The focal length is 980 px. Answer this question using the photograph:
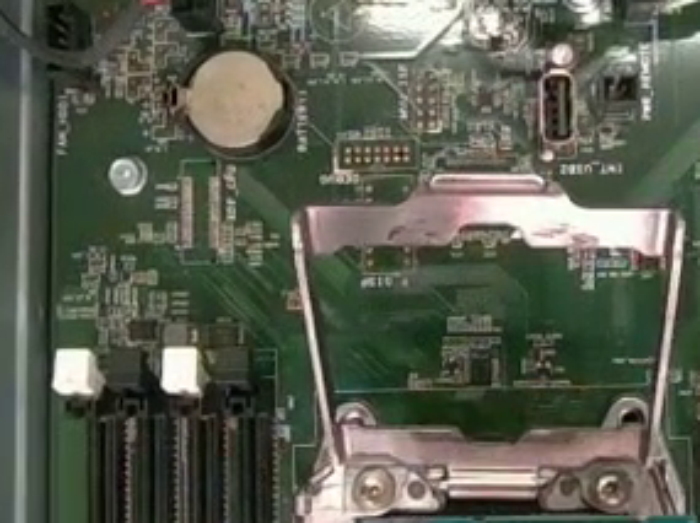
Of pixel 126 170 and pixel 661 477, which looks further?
pixel 126 170

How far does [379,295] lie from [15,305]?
71mm

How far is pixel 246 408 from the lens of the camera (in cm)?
19.7

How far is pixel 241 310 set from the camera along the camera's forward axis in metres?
0.205

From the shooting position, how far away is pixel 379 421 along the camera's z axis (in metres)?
0.197

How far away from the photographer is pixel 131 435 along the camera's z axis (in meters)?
0.203

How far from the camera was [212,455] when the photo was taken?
0.200 metres

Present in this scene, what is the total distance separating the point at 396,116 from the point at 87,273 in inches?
2.81

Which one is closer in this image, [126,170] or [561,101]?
[561,101]

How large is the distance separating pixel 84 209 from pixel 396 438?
0.080 m

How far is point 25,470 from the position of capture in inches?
7.99

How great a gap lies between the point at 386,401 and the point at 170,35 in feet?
0.291

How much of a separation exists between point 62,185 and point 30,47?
0.106 ft

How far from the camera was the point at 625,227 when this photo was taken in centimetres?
18.8

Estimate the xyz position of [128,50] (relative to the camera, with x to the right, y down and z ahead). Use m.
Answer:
(-0.045, -0.044, 0.213)

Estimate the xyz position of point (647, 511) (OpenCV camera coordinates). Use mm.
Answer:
(57, 48, 180)

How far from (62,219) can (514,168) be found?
94 millimetres

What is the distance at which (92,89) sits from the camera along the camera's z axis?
213 millimetres

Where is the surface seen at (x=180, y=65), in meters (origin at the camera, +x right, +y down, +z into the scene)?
(-0.034, -0.041, 0.211)

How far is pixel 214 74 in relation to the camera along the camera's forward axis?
20.3 cm
